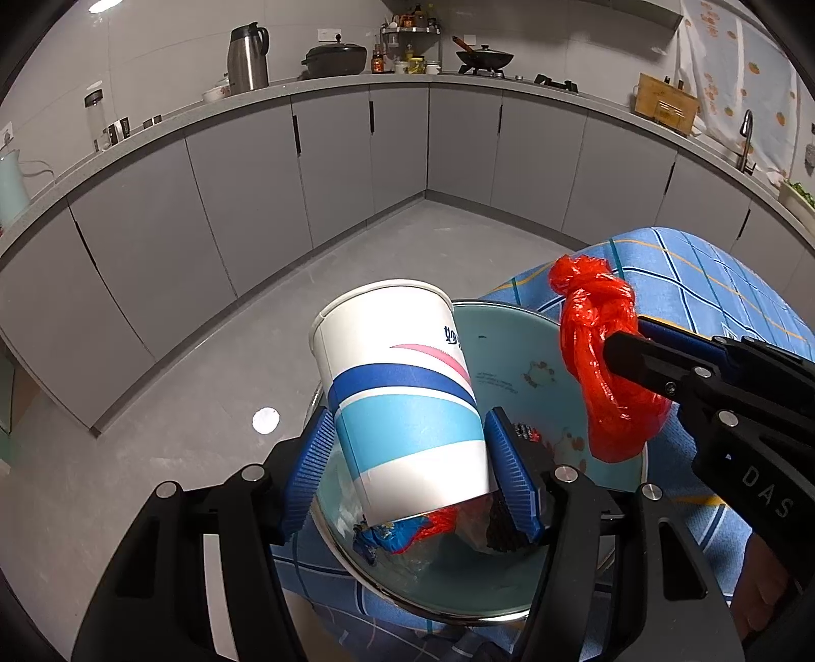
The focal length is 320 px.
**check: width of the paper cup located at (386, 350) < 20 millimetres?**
No.

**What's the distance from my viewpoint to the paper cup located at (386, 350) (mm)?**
110

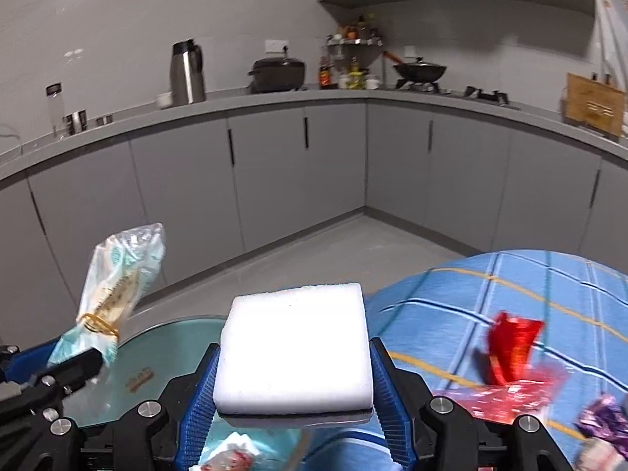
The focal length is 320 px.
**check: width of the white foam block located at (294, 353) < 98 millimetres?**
Yes.

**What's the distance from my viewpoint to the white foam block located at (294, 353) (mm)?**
107

